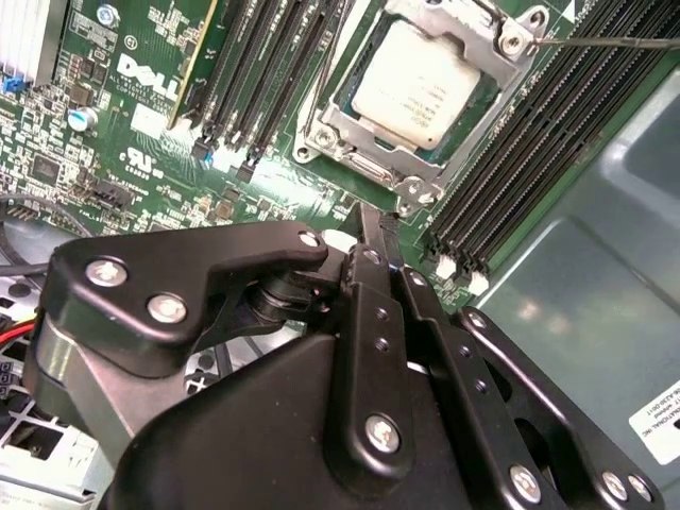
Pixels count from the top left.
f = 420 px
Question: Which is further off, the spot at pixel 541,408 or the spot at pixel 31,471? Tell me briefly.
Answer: Looks like the spot at pixel 31,471.

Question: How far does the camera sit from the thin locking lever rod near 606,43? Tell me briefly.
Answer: The camera is 5.3 inches from the thin locking lever rod near 606,43.

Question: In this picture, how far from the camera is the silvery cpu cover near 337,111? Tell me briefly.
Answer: Roughly 6.9 inches.

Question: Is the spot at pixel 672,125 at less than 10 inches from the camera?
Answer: yep

